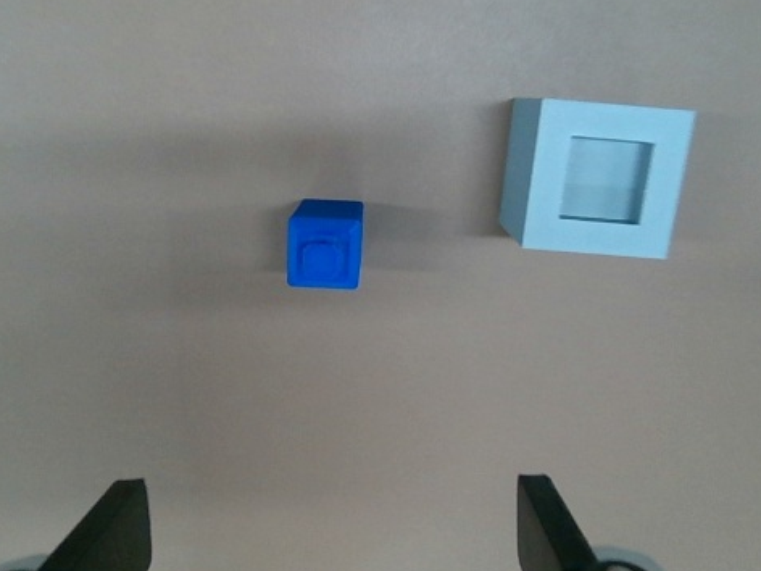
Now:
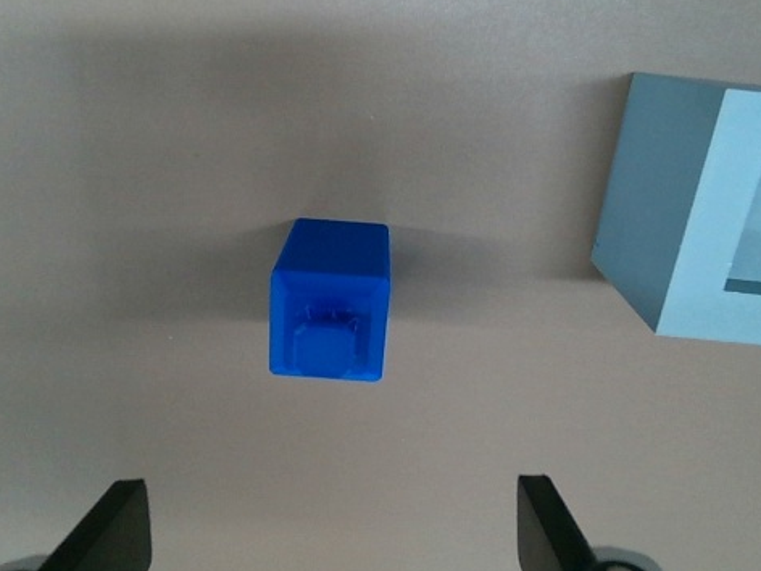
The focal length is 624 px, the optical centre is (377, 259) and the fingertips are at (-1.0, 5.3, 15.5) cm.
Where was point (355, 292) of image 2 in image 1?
[340, 229]
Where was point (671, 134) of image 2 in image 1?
[526, 129]
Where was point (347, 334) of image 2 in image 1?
[335, 251]
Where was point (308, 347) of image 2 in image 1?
[311, 261]
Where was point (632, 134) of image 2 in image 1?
[514, 135]
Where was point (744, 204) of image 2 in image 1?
[562, 166]
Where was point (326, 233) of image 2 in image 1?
[322, 202]
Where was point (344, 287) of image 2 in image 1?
[332, 226]
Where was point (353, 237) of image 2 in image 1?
[339, 204]
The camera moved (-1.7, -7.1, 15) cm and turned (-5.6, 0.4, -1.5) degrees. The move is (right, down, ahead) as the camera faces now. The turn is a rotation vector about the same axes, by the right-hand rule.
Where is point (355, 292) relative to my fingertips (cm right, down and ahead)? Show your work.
In image 1: (340, 229)
Lens distortion: small
Without the rotation = (340, 229) rotated by (5.6, -0.4, 1.5) degrees = (337, 166)
Shift in y = 166 - 292 = -126 px
Pixels from centre = 166 - 259 = -93 px
Depth = (focal length * move down - pixels from centre * move ahead) / shift = (624 * (-7.1) - (-93) * 15) / (-126) = (-4430.4 - (-1395)) / (-126) = -3035.4 / (-126) = 24.1 cm
Right of the camera = (x - centre x) * depth / focal length = (355 - 377) * 24.1 / 624 = -0.8 cm
Down from the camera = (y - centre y) * depth / focal length = (292 - 259) * 24.1 / 624 = 1.3 cm
From the fingertips = (right, down, depth) - fingertips = (-0.8, 1.3, 24.1) - (-1.0, 5.3, 15.5) = (0.2, -4.0, 8.6) cm
Between the fingers? no
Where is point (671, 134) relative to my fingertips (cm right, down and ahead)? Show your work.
In image 1: (526, 129)
Lens distortion: small
Without the rotation = (526, 129) rotated by (5.6, -0.4, 1.5) degrees = (529, 68)
Shift in x = 529 - 671 = -142 px
Pixels from centre = 529 - 377 = 152 px
Depth = (focal length * move right - pixels from centre * move ahead) / shift = (624 * (-1.7) - 152 * 15) / (-142) = (-1060.8 - 2280) / (-142) = -3340.8 / (-142) = 23.5 cm
Right of the camera = (x - centre x) * depth / focal length = (671 - 377) * 23.5 / 624 = 11.1 cm
Down from the camera = (y - centre y) * depth / focal length = (134 - 259) * 23.5 / 624 = -4.7 cm
From the fingertips = (right, down, depth) - fingertips = (11.1, -4.7, 23.5) - (-1.0, 5.3, 15.5) = (12.1, -10.0, 8.0) cm
Between the fingers? no
